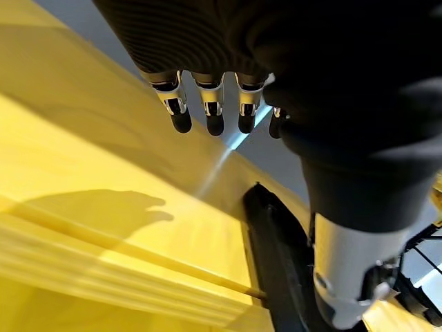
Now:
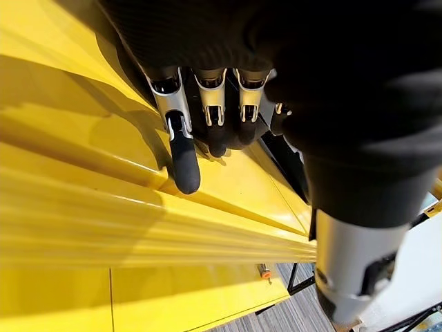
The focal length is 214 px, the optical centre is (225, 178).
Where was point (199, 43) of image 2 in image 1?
on the gripper
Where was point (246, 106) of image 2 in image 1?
on the gripper
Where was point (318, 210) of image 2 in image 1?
on the gripper
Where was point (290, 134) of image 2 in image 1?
on the gripper
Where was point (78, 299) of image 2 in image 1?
out of view
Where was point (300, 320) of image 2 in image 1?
out of view
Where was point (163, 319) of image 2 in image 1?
out of view
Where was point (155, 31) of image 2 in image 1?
on the gripper
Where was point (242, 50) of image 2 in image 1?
on the gripper
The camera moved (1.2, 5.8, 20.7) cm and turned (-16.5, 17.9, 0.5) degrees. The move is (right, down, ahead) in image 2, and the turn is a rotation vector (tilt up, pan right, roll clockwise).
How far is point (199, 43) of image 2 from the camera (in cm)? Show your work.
Match in image 1: it moves with the camera, so can't triangulate
Depth by eye ≈ 7.0 cm
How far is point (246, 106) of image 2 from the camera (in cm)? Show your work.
Match in image 1: it moves with the camera, so can't triangulate
Depth by eye ≈ 15.2 cm
